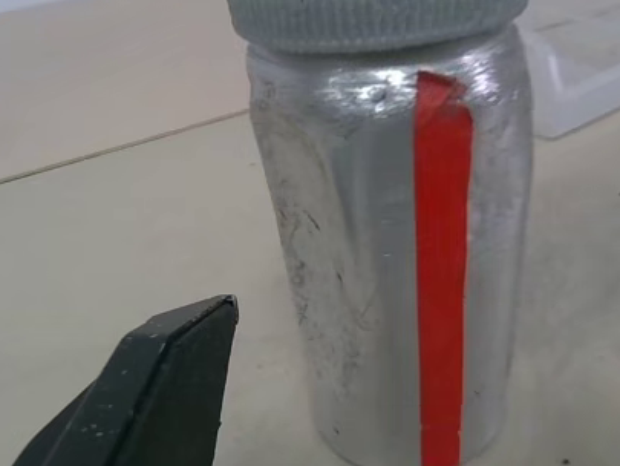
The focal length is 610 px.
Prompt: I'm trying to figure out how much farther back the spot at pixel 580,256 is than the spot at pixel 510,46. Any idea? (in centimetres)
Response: About 10.0 cm.

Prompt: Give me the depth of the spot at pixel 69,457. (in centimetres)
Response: I'd say 6.2 cm.

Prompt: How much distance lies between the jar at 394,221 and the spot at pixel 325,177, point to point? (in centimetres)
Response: Roughly 1.3 cm.

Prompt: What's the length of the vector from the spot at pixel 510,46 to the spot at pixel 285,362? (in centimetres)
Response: Somewhere around 10.8 cm.

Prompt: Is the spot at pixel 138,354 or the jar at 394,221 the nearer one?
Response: The spot at pixel 138,354.

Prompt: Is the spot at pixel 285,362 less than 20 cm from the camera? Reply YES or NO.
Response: YES

